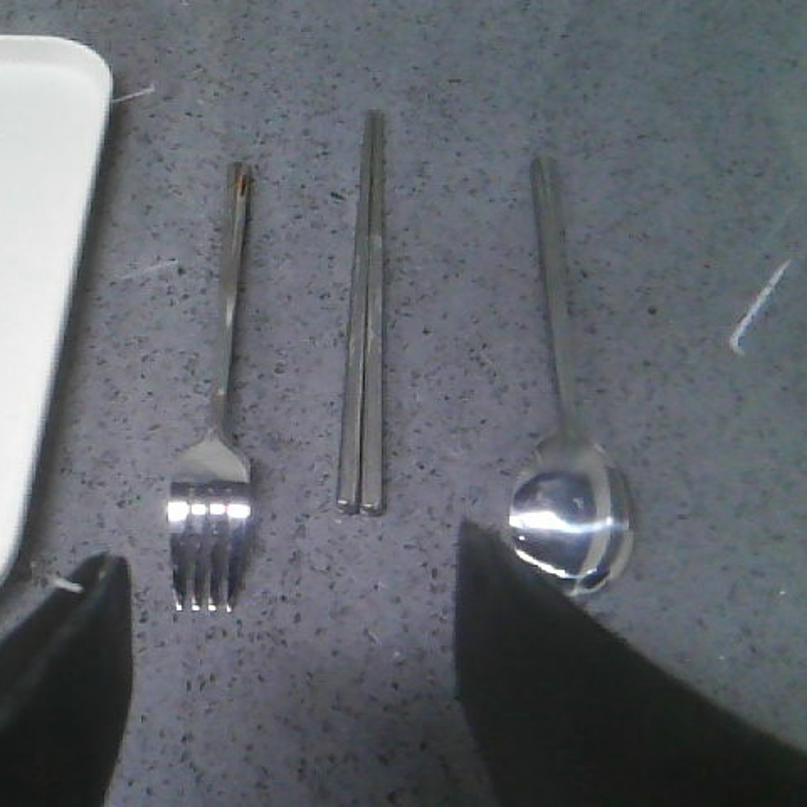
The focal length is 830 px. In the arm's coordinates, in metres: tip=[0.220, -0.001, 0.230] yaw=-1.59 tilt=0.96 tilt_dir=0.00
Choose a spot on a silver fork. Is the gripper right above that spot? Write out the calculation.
Silver fork: pixel (210, 513)
Going straight down, the gripper lands at: (320, 772)
Offset right in the image ≈ -0.031 m
Offset up in the image ≈ 0.072 m
Image right, in the arm's axes = (cos(yaw), sin(yaw)) = (cos(-1.59), sin(-1.59)) = (-0.019, -1.000)
Image up, in the arm's axes = (-sin(yaw), cos(yaw)) = (1.000, -0.019)
Move = offset right × image right + offset up × image up = -0.031 × (-0.019, -1.000) + 0.072 × (1.000, -0.019) = (0.073, 0.030) m
Target = tip + move = (0.220, -0.001) + (0.073, 0.030) = (0.293, 0.029) m
Distance to move = √(0.073² + 0.030²) = 0.079 m
Lined up (within 0.02 m)? 0.079 ≥ 0.02, so no
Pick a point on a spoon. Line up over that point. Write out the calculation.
Spoon: pixel (569, 513)
Going straight down, the gripper lands at: (320, 772)
Offset right in the image ≈ 0.079 m
Offset up in the image ≈ 0.072 m
Image right, in the arm's axes = (cos(yaw), sin(yaw)) = (cos(-1.59), sin(-1.59)) = (-0.019, -1.000)
Image up, in the arm's axes = (-sin(yaw), cos(yaw)) = (1.000, -0.019)
Move = offset right × image right + offset up × image up = 0.079 × (-0.019, -1.000) + 0.072 × (1.000, -0.019) = (0.070, -0.080) m
Target = tip + move = (0.220, -0.001) + (0.070, -0.080) = (0.290, -0.081) m
Distance to move = √(0.070² + (-0.080)²) = 0.106 m
Lined up already (within 0.02 m)? 0.106 ≥ 0.02, so no
